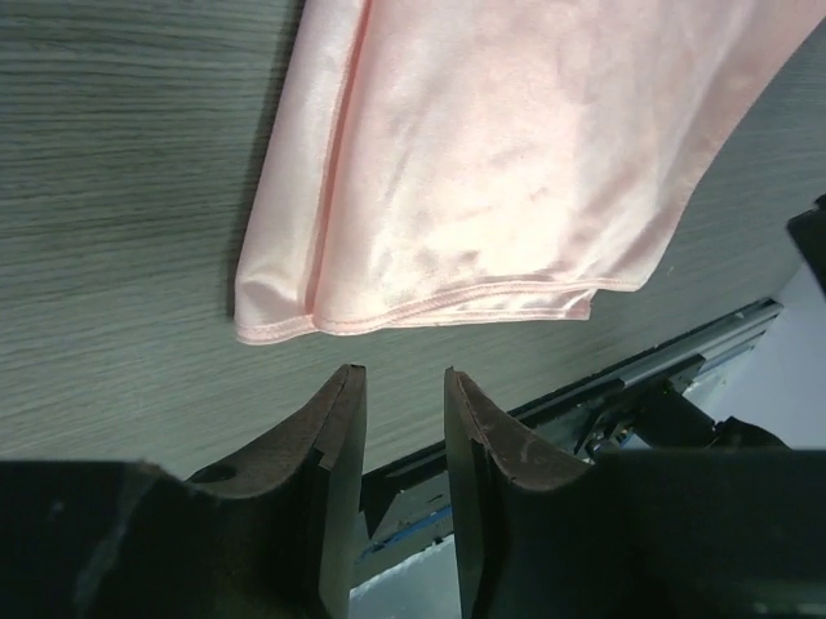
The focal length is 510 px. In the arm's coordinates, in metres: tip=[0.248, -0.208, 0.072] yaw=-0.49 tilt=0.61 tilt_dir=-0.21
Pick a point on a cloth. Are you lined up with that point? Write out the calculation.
Cloth: pixel (483, 160)
Where the gripper would land if lowered straight down: (311, 271)
Gap right in the picture ≈ 0.079 m
Gap up in the picture ≈ 0.024 m
Picture right, in the arm's axes = (cos(yaw), sin(yaw)) = (cos(-0.49), sin(-0.49)) = (0.882, -0.471)
Picture up, in the arm's axes = (-sin(yaw), cos(yaw)) = (0.471, 0.882)
Move = gap right * picture right + gap up * picture up = 0.079 * (0.882, -0.471) + 0.024 * (0.471, 0.882) = (0.081, -0.016) m
Target = tip + move = (0.248, -0.208) + (0.081, -0.016) = (0.329, -0.224) m
Length of the move = sqrt(0.081^2 + (-0.016)^2) = 0.083 m
Lined up (within 0.02 m)? 0.083 >= 0.02, so no
